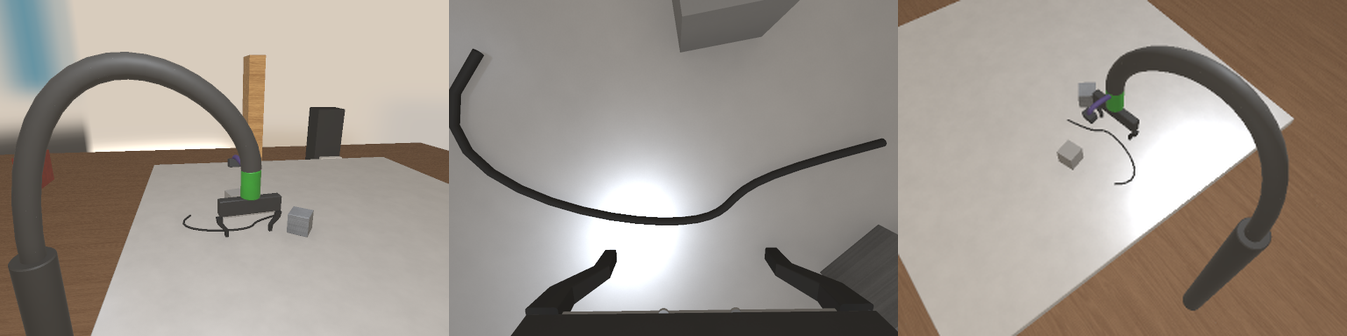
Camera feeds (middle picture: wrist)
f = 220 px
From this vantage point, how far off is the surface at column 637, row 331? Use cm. 9.4 centimeters.
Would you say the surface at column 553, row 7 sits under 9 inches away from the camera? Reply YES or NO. YES.
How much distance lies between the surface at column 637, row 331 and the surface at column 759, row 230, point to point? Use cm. 10.8 centimeters.
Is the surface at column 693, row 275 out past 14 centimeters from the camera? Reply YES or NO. YES.
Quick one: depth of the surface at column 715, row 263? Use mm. 171 millimeters.
